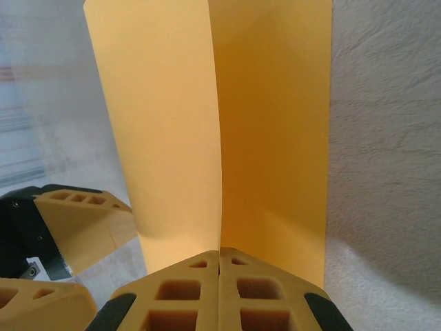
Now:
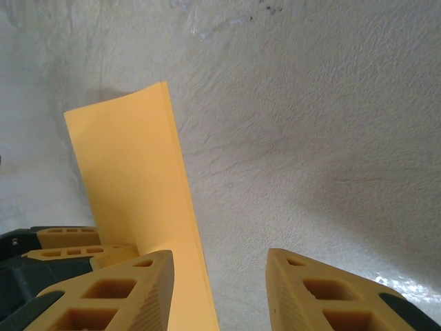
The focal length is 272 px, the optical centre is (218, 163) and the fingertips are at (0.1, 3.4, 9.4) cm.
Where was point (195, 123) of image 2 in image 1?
[399, 41]
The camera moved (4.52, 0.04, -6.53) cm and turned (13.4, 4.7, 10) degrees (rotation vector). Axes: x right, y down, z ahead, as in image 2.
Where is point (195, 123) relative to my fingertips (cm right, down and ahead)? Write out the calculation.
Same point in image 1: (399, 41)
Lens distortion: small
Without the rotation = (399, 41) rotated by (-13.4, -4.7, -10) degrees = (340, 91)
Disparity in x = 340 - 195 = 145 px
Pixels from centre = 340 - 218 = 122 px
Depth = (focal length · move right - pixels from centre · move ahead) / disparity = (272 · 4.52 - 122 · (-6.53)) / 145 = (1229.44 - (-796.66)) / 145 = 2026.1 / 145 = 14.0 cm
Right of the camera = (x - centre x) · depth / focal length = (195 - 218) · 14.0 / 272 = -1.2 cm
Down from the camera = (y - centre y) · depth / focal length = (123 - 163) · 14.0 / 272 = -2.1 cm
From the fingertips = (right, down, depth) - fingertips = (-1.2, -2.1, 14.0) - (0.1, 3.4, 9.4) = (-1.3, -5.5, 4.6) cm
Between the fingers? no
